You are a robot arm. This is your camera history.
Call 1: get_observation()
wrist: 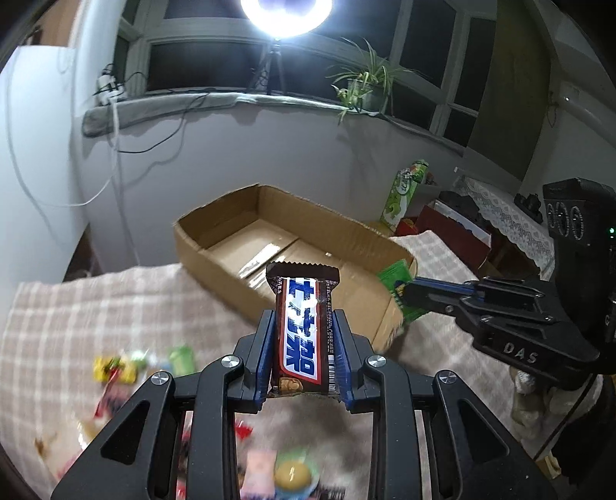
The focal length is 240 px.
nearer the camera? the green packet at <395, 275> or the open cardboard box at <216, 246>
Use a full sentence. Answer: Looking at the green packet at <395, 275> and the open cardboard box at <216, 246>, what sits nearer the lens is the green packet.
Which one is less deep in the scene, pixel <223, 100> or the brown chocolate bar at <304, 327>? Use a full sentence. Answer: Comparing how far pixel <223, 100> and the brown chocolate bar at <304, 327> are from the camera, the nearer is the brown chocolate bar at <304, 327>.
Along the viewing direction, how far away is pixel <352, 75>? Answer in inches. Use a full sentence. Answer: The z-distance from the camera to pixel <352, 75> is 23.8in.
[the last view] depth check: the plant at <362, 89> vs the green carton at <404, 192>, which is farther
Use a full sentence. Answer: Seen from the camera, of the plant at <362, 89> and the green carton at <404, 192> the further one is the green carton.
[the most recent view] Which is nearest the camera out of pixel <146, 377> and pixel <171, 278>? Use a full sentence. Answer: Of pixel <171, 278> and pixel <146, 377>, the one nearer the lens is pixel <146, 377>.
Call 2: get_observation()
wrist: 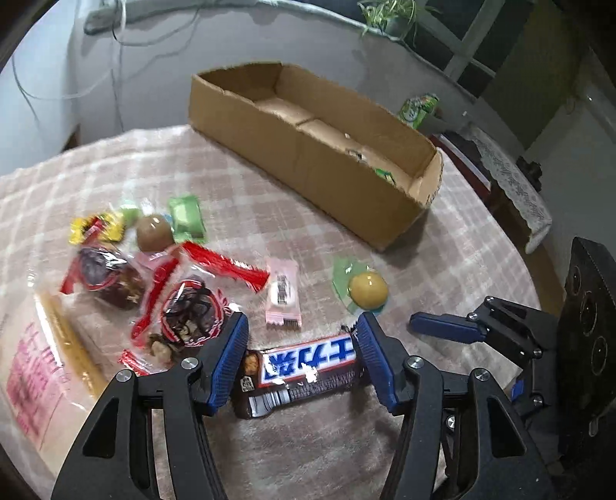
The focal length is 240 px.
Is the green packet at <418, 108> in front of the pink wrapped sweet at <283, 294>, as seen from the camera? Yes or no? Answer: no
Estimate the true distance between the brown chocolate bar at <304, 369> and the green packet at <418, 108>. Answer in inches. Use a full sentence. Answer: The real-world distance between the brown chocolate bar at <304, 369> and the green packet at <418, 108> is approximately 37.6in.
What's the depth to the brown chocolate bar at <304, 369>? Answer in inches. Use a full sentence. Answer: Measured from the camera, the brown chocolate bar at <304, 369> is 4.3in away.
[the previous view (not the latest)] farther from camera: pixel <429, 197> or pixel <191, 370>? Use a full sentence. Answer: Of pixel <429, 197> and pixel <191, 370>, the more distant from the viewpoint is pixel <429, 197>.
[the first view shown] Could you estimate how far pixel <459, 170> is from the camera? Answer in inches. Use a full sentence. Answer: From where the picture was taken, pixel <459, 170> is about 38.5in away.
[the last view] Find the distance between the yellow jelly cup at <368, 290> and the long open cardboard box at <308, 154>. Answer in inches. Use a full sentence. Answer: A string stretched from the yellow jelly cup at <368, 290> to the long open cardboard box at <308, 154> would measure 4.2in.
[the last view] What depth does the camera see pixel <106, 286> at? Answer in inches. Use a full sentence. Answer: Looking through the camera, pixel <106, 286> is about 3.5in away.
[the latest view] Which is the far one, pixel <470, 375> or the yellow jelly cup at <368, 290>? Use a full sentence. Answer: When pixel <470, 375> and the yellow jelly cup at <368, 290> are compared by camera distance, the farther is the yellow jelly cup at <368, 290>.
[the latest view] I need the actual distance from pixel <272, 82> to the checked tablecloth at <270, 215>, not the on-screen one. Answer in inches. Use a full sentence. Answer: Going straight from pixel <272, 82> to the checked tablecloth at <270, 215> covers 9.5in.
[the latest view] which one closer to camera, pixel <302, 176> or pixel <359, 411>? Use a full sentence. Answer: Of pixel <359, 411> and pixel <302, 176>, the one nearer the lens is pixel <359, 411>.
